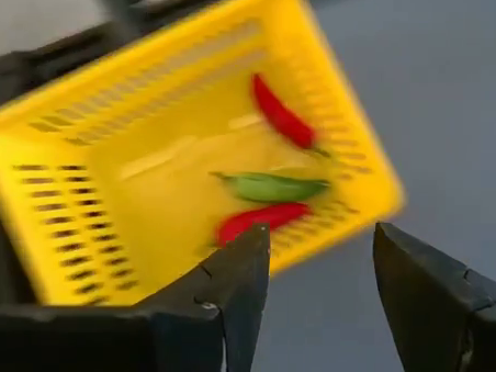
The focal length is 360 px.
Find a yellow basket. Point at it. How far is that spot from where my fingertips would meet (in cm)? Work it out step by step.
Where the fingertips would meet: at (323, 240), depth ≈ 11.0 cm
Yellow basket: at (78, 214), depth ≈ 18.5 cm
Ahead = object depth − fingertip depth = 18.5 − 11.0 = 7.5 cm
Right of the fingertips ≈ -12.2 cm
Down from the fingertips ≈ 0.0 cm
Total distance = √(ahead² + right² + down²) = √(7.5² + (-12.2)² + 0.0²) = 14.3 cm
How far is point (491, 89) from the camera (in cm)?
20.6
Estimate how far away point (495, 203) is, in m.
0.198
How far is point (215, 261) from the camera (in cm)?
7.7
